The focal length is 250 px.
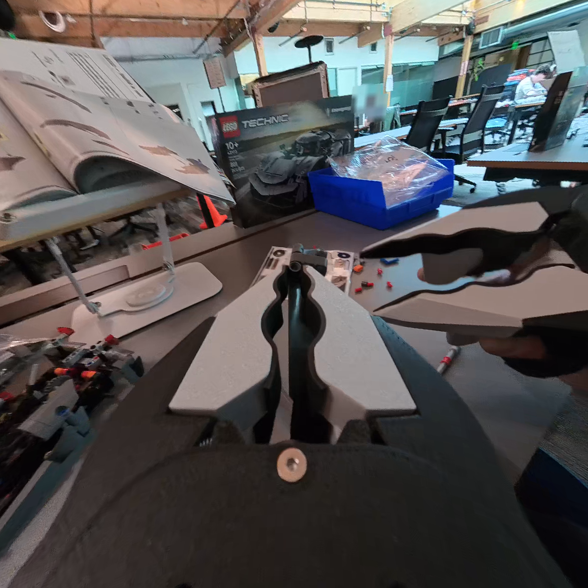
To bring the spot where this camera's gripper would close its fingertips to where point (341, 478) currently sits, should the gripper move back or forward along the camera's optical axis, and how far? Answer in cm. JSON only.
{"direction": "back", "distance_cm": 10.5}

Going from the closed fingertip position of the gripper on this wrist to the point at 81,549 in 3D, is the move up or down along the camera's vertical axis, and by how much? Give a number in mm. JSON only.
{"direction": "down", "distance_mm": 56}

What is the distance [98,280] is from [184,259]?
0.585ft

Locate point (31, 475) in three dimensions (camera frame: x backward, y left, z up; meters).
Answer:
(-0.203, 0.216, -0.149)

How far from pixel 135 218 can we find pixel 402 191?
4.494 metres

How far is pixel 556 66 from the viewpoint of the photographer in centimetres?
131.2

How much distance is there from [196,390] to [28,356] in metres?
0.429

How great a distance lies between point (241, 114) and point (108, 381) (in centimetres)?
58.0

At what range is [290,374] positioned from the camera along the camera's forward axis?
0.124m

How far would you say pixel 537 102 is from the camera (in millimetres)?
4007

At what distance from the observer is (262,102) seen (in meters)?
0.853

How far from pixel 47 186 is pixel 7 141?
0.228ft

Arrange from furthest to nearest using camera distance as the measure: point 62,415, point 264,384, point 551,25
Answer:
point 551,25, point 62,415, point 264,384

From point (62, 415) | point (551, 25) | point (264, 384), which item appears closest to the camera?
point (264, 384)

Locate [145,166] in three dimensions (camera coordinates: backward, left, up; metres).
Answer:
(-0.297, 0.179, 0.154)

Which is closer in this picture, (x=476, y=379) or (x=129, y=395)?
(x=129, y=395)

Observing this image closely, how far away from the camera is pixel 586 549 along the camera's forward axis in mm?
229

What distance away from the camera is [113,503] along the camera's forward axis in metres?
0.044

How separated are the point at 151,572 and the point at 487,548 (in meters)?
0.052

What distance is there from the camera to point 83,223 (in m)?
0.299

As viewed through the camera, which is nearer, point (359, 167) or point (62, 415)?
point (62, 415)

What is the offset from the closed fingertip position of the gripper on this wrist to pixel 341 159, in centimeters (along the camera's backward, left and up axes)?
(-50.5, -12.7, 34.3)

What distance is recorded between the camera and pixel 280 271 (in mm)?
128

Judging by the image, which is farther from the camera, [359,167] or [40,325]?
[359,167]

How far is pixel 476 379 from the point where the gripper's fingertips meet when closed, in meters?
0.204

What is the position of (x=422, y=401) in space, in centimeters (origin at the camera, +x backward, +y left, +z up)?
(-6.5, -3.4, -2.8)

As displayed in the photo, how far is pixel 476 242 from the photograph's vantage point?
151 mm
